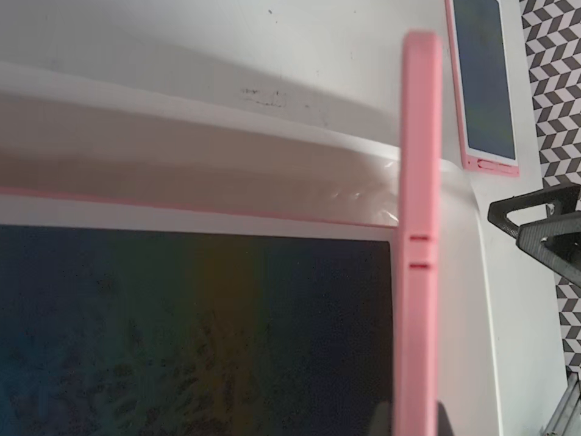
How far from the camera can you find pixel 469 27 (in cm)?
52.2

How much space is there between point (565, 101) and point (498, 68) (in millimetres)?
207

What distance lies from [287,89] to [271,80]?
0.016 metres

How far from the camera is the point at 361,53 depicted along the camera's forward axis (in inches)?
13.87

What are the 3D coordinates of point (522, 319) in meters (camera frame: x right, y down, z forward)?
(0.349, 0.143, 0.573)

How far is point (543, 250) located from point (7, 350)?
0.920 feet

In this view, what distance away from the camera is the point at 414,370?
0.208 feet

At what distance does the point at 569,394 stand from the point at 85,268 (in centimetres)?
82.8

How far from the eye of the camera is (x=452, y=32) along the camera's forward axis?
48.4cm

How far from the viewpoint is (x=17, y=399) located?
0.165 metres

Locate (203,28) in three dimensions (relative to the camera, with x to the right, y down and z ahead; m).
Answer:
(-0.047, -0.103, 0.242)

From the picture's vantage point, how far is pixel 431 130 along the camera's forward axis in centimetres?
6.5

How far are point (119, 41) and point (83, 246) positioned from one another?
0.311 ft

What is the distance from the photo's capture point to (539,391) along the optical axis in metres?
0.595

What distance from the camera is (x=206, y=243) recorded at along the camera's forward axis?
217 mm

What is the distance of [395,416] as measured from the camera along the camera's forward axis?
6.4 cm

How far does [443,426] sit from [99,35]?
0.685ft

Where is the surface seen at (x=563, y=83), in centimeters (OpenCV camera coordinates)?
(51.0, -23.5, 67.1)
